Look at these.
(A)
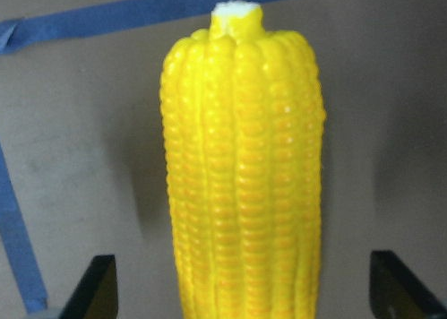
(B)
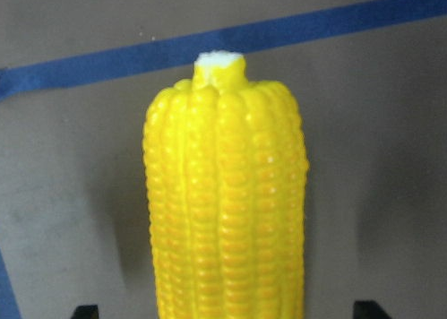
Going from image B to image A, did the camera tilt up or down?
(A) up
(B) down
B
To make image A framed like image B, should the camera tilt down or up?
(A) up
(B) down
A
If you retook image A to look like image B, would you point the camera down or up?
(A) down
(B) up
B
